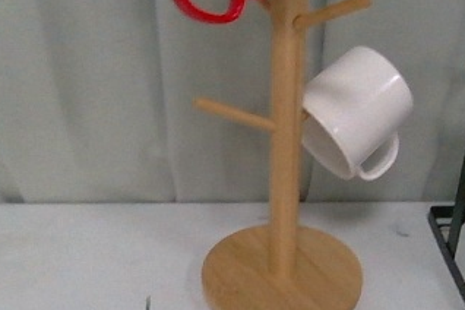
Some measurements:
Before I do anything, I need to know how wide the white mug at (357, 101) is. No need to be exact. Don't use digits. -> eighty-three millimetres
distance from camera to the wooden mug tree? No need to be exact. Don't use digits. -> four hundred thirty-eight millimetres
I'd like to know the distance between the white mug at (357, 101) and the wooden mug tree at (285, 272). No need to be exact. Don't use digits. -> one hundred forty millimetres
